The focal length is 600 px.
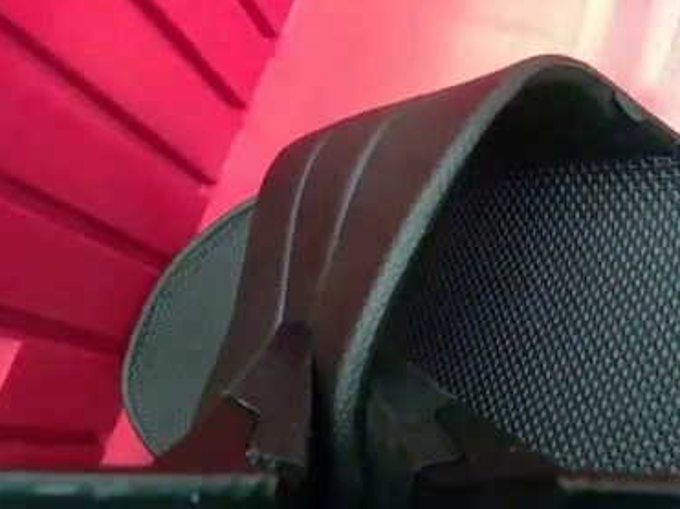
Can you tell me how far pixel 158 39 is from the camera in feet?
0.570

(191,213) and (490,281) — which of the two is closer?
(490,281)

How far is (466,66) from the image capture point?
0.664 feet

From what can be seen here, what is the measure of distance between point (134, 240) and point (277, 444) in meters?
0.136

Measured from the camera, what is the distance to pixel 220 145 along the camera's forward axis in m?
0.210

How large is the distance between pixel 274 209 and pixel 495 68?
0.335ft

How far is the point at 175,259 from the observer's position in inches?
7.53

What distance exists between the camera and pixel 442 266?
0.146 meters

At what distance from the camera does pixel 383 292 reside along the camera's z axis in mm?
82

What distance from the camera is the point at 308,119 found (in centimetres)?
21.2

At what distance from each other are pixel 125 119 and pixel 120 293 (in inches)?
2.14

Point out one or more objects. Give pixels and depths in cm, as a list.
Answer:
- black slide [536, 277]: 13.8 cm

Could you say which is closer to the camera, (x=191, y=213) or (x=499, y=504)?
(x=499, y=504)

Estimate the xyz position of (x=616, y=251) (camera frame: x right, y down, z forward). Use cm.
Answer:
(5.8, -0.1, 13.4)

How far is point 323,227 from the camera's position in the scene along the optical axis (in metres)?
0.110

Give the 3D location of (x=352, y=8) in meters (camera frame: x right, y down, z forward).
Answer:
(0.004, -0.092, 0.222)
